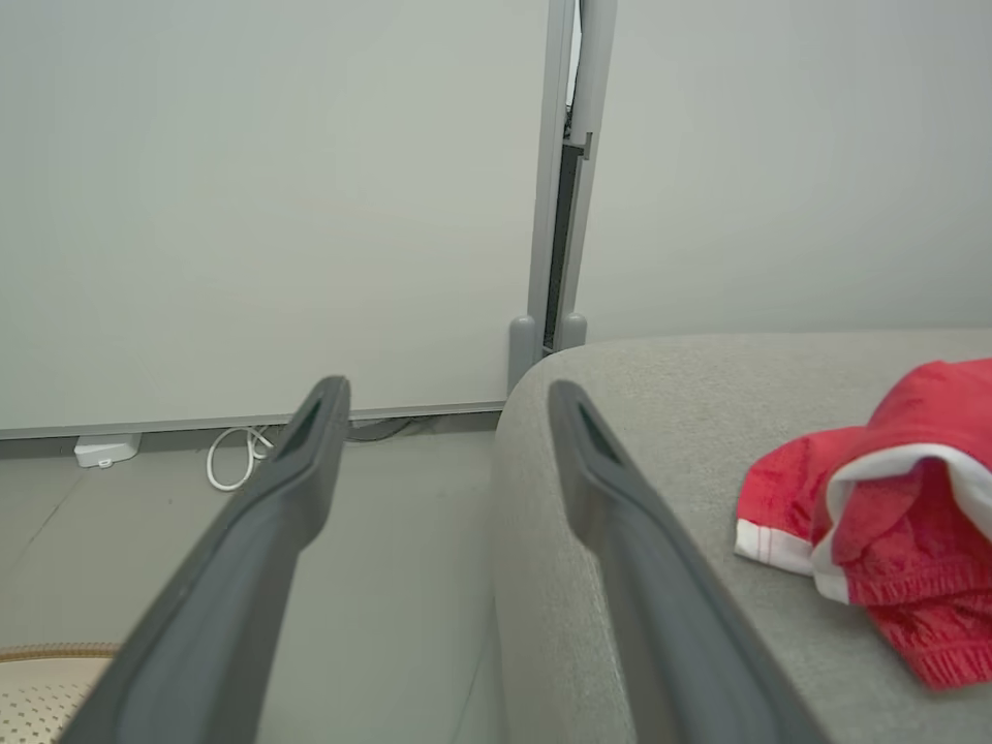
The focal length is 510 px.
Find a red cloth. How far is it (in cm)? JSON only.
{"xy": [984, 445], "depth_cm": 17.2}
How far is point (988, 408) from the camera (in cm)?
18.2
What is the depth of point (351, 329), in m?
0.766
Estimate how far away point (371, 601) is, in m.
0.643
